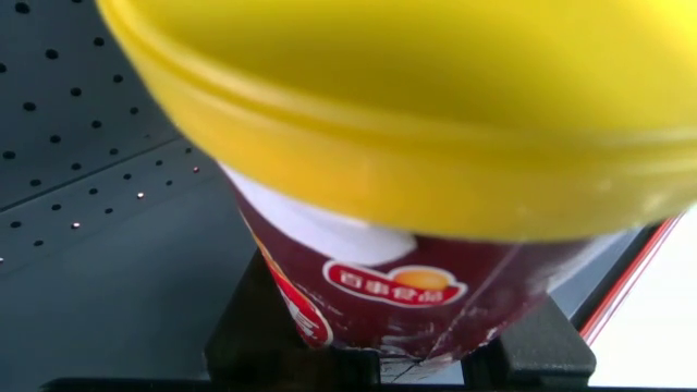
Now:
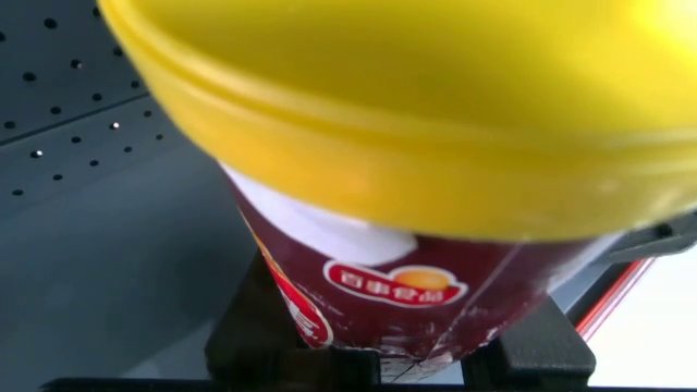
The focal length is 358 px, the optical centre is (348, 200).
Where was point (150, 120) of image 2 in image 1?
[162, 168]
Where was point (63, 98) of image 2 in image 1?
[83, 155]
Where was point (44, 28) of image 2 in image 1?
[69, 96]
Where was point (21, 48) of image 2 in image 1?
[48, 115]
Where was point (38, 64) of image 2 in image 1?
[62, 127]
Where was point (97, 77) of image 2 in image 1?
[114, 135]
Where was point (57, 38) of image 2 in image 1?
[80, 104]
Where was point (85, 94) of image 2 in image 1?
[103, 149]
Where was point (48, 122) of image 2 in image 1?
[68, 177]
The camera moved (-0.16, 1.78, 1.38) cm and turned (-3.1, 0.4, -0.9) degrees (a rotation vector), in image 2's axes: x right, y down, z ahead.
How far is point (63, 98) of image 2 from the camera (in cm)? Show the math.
Match in image 1: (83, 155)
Lens distortion: small
With the camera's turn undone = (83, 155) rotated by (3.1, -0.4, 0.9) degrees = (78, 131)
Disparity in y = 131 - 98 = 33 px
Pixels from centre = 131 - 200 = -69 px
Depth = (focal length · move down - pixels from centre · move ahead) / disparity = (358 · 1.78 - (-69) · 1.38) / 33 = (637.24 - (-95.22)) / 33 = 732.46 / 33 = 22.2 cm
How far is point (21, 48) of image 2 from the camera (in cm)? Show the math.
Match in image 1: (48, 115)
Lens distortion: small
With the camera's turn undone = (48, 115) rotated by (3.1, -0.4, 0.9) degrees = (41, 89)
Disparity in y = 89 - 48 = 41 px
Pixels from centre = 89 - 200 = -111 px
Depth = (focal length · move down - pixels from centre · move ahead) / disparity = (358 · 1.78 - (-111) · 1.38) / 41 = (637.24 - (-153.18)) / 41 = 790.42 / 41 = 19.3 cm
